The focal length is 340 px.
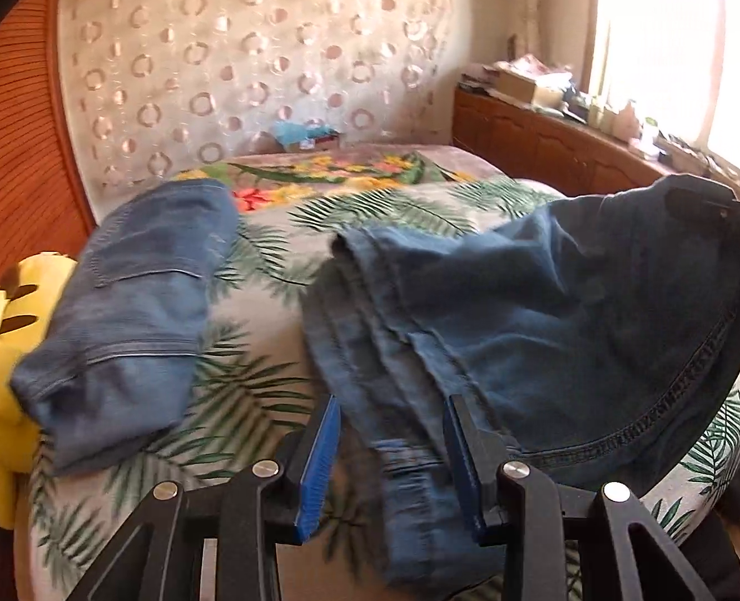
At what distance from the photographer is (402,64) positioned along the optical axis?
1.673 meters

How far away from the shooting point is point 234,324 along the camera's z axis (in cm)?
25.0

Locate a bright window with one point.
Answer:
(677, 48)

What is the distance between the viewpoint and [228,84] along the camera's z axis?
148.3 centimetres

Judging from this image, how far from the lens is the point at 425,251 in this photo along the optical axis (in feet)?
0.682

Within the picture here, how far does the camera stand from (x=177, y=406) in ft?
0.593

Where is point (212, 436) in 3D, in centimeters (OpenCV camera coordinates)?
(-9.6, 7.9, 17.9)

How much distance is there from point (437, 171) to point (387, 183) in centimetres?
23.9

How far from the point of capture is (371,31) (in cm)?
150.6

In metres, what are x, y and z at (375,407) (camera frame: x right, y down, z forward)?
(0.002, 0.053, 0.167)

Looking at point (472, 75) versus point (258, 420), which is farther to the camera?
point (472, 75)

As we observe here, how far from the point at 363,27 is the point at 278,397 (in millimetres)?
2046

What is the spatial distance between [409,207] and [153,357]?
0.310m

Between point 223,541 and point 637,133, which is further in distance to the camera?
point 637,133

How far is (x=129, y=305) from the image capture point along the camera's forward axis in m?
0.198

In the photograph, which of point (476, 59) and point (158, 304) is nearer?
point (158, 304)

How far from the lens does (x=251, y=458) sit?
6.71 inches

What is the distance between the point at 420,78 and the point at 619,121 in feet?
3.807
